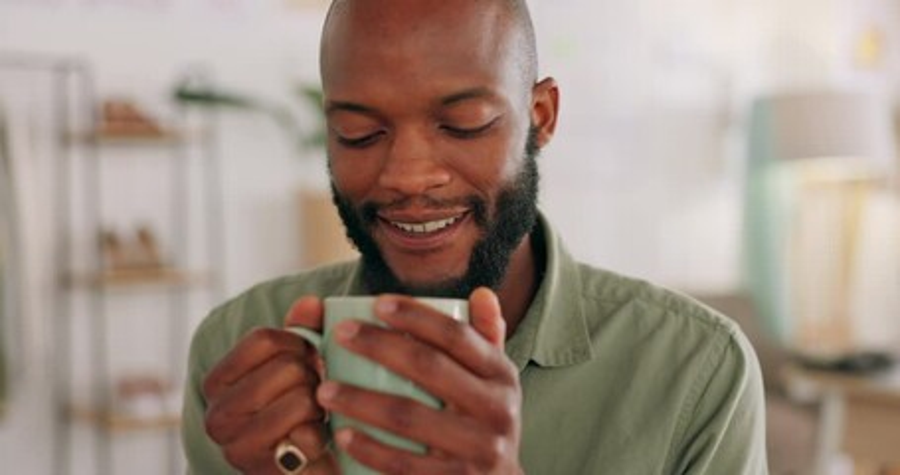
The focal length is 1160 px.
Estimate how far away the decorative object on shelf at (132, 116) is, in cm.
311.9
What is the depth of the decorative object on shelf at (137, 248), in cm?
319.5
